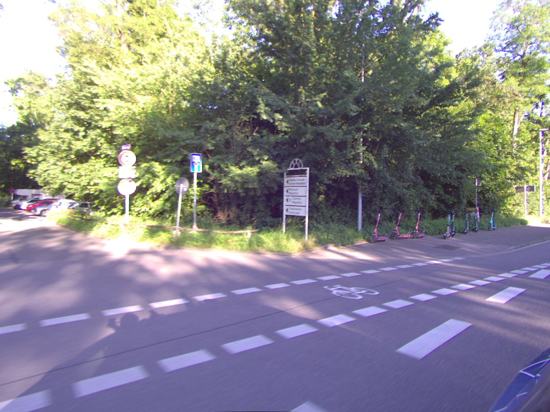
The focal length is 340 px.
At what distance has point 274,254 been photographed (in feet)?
32.8

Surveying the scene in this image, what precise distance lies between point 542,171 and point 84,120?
148 ft

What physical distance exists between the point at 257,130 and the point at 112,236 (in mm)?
7080

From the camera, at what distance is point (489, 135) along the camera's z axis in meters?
23.2

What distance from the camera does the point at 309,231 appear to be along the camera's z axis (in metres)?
12.5

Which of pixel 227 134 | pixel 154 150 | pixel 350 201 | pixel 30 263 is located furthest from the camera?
pixel 154 150

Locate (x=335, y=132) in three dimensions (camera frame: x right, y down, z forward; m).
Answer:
(1.84, -2.17, 10.56)

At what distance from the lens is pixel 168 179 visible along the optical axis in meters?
13.0

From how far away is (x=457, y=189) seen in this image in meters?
21.5

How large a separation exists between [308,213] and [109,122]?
990 centimetres

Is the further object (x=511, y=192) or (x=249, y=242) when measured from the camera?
(x=511, y=192)

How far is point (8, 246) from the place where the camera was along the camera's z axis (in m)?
10.6

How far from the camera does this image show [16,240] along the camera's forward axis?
12119 millimetres

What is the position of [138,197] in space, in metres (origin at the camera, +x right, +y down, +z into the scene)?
(-5.83, -0.33, 14.21)

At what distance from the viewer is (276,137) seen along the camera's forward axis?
504 inches

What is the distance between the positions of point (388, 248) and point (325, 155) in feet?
11.9

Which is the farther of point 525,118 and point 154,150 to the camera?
point 525,118

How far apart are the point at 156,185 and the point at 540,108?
145 feet

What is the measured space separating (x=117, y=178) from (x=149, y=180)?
1.43m

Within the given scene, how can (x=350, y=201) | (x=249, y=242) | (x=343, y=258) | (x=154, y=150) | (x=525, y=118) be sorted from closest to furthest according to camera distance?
(x=343, y=258) < (x=249, y=242) < (x=350, y=201) < (x=154, y=150) < (x=525, y=118)

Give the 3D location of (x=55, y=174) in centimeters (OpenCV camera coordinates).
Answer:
(-1117, -153, 1675)

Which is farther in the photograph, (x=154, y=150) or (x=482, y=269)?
(x=154, y=150)

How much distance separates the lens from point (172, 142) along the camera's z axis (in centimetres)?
1315
